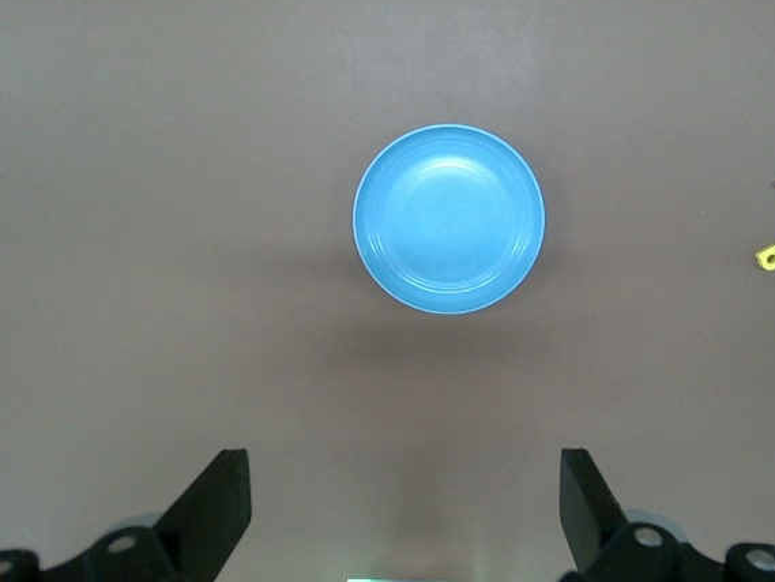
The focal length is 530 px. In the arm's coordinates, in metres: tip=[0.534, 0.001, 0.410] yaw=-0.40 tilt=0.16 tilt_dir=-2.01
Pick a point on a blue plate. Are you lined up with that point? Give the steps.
Blue plate: pixel (450, 207)
Spot straight below the gripper: (432, 223)
Offset right in the image ~ 0.019 m
Offset up in the image ~ 0.016 m
Image right, in the arm's axes = (cos(yaw), sin(yaw)) = (cos(-0.40), sin(-0.40)) = (0.921, -0.389)
Image up, in the arm's axes = (-sin(yaw), cos(yaw)) = (0.389, 0.921)
Move = offset right * image right + offset up * image up = 0.019 * (0.921, -0.389) + 0.016 * (0.389, 0.921) = (0.024, 0.007) m
New position = tip + move = (0.534, 0.001) + (0.024, 0.007) = (0.558, 0.008) m
Length of the move = sqrt(0.024**2 + 0.007**2) = 0.025 m
Lined up (within 0.02 m)? 0.025 >= 0.02, so no
